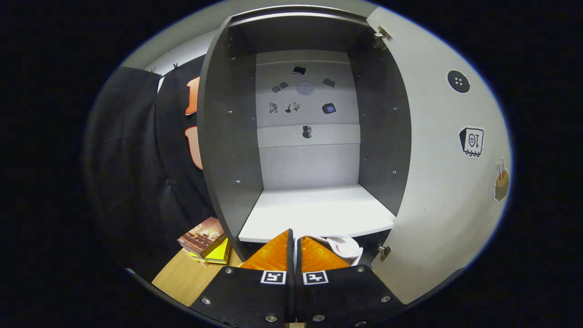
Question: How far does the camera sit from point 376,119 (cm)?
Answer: approx. 33.2 cm

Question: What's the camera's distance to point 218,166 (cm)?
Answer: approx. 21.5 cm

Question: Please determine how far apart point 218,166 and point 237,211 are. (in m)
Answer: approx. 0.115 m

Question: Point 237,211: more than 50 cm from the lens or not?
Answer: no

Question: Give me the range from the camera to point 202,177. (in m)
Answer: approx. 0.717 m

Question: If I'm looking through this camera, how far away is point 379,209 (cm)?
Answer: approx. 31.7 cm

